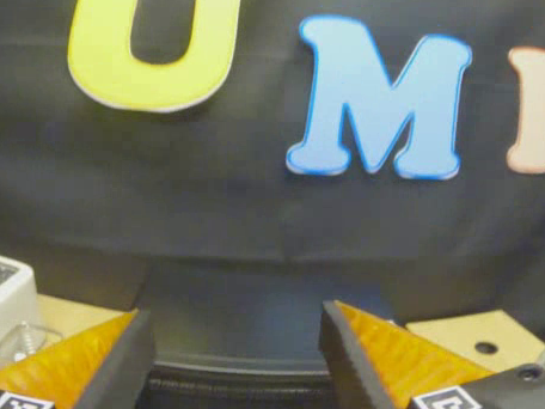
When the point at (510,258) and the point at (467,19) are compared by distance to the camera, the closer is the point at (467,19).
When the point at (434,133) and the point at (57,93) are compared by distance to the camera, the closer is the point at (57,93).
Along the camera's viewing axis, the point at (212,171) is 65 cm out.
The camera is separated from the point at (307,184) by 68 cm.
